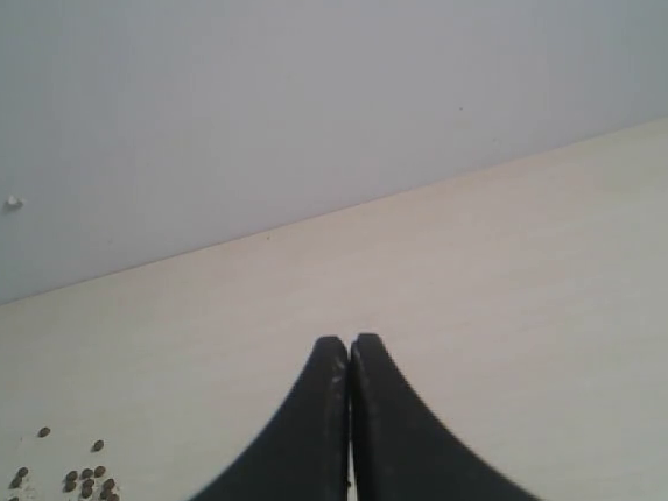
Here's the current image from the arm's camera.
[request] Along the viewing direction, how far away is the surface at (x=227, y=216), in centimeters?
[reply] 70.4
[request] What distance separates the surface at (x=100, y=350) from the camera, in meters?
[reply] 0.577
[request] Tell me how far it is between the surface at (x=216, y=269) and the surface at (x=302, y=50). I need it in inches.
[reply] 10.2
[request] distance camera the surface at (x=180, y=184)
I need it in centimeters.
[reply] 68.1
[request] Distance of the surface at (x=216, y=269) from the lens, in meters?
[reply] 0.655
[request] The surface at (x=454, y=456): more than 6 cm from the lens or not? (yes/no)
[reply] yes
